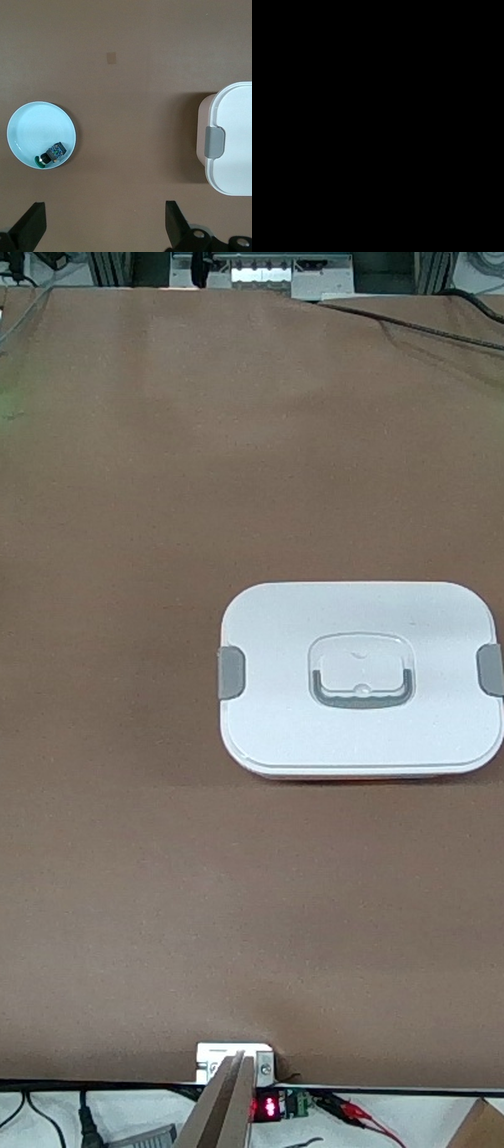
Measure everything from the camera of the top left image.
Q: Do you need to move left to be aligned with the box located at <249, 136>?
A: no
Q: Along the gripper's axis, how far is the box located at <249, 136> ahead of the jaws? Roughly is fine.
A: 25 cm or so.
